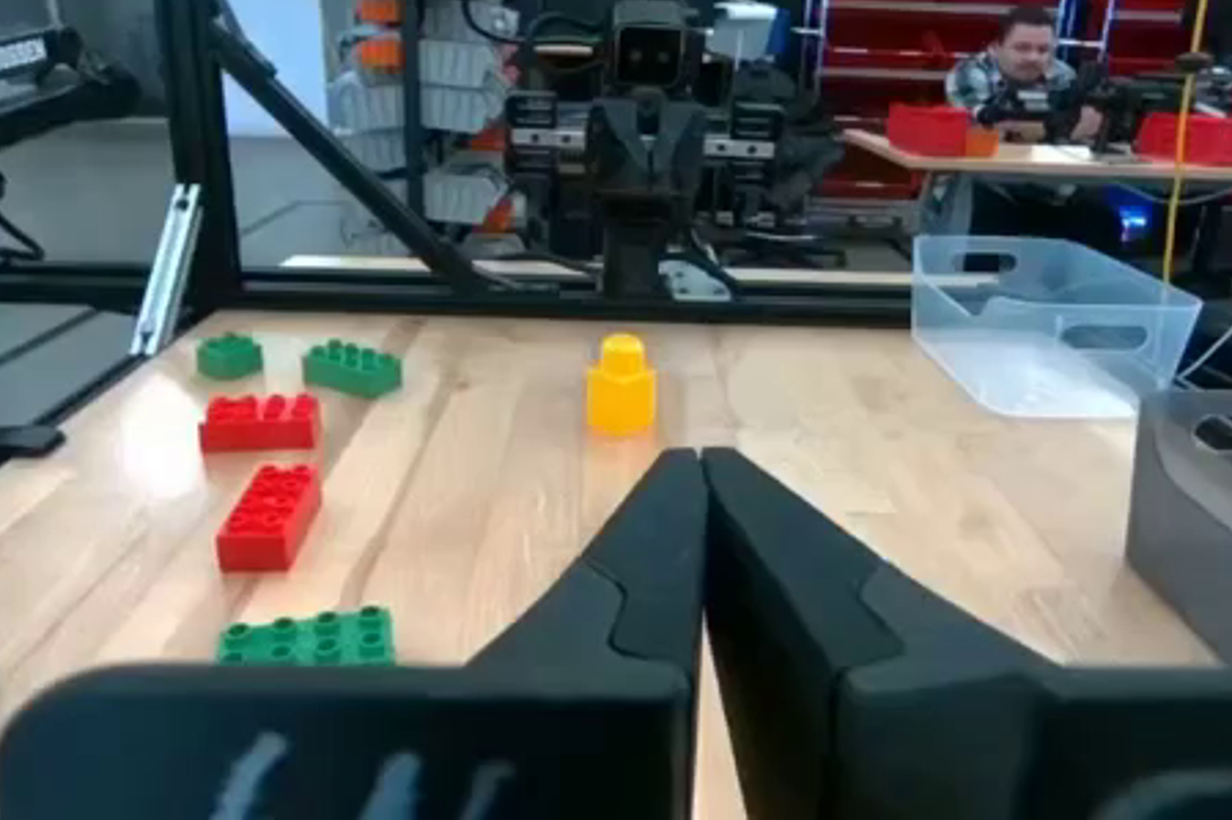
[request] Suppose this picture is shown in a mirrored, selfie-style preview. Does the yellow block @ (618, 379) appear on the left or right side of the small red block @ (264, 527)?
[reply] Left.
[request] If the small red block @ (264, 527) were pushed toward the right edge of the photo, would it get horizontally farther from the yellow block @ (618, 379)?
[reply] No.
